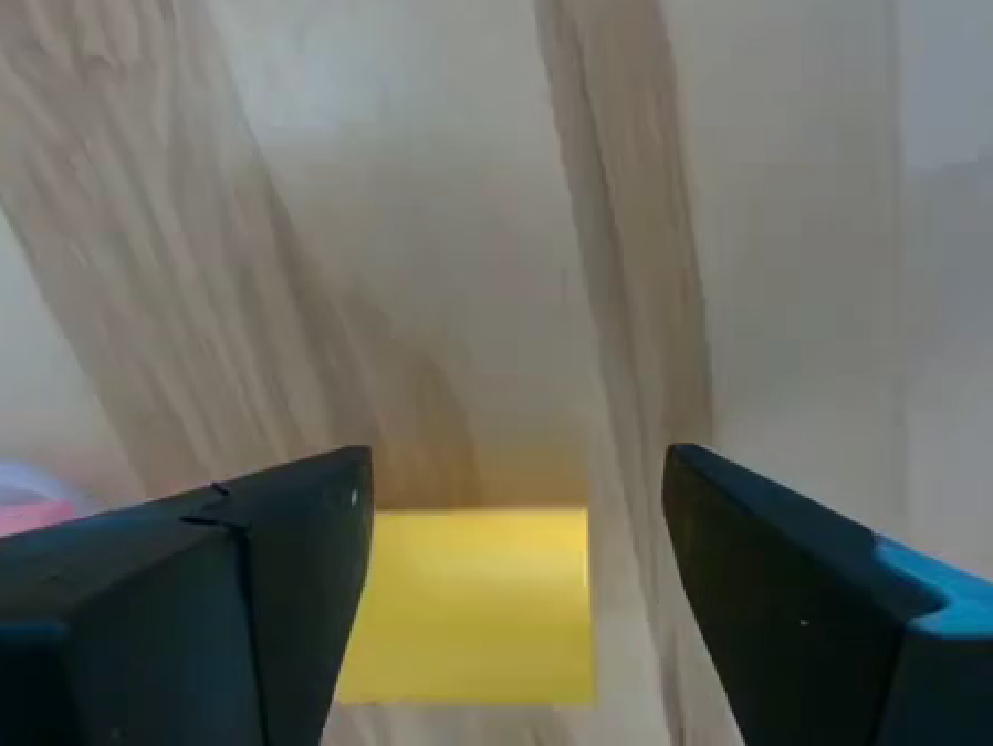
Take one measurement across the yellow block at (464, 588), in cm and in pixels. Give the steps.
Physical size ~ 2.8 cm
Opposite edges: (464, 512), (464, 702)
Size in the image = 702 - 512 = 190 px
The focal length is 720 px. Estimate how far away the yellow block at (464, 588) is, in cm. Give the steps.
Distance = focal length * physical size / size in the image = 720 * 2.8 / 190 = 10.6 cm
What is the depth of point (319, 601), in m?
0.079
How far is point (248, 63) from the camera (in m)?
0.099
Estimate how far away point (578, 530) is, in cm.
10.3
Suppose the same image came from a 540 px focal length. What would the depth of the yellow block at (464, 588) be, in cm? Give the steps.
Distance = focal length * physical size / size in the image = 540 * 2.8 / 190 = 8.0 cm
